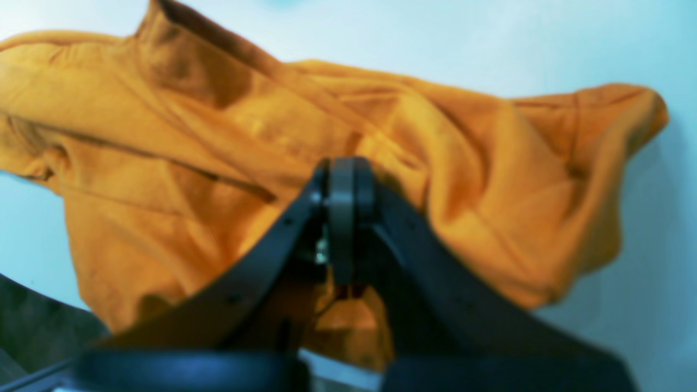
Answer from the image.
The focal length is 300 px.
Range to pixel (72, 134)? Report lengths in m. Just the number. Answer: 0.154
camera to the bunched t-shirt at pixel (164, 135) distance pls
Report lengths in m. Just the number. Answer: 0.141
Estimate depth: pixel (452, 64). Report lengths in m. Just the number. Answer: 0.125
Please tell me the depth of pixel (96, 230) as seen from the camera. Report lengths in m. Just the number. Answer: 0.149
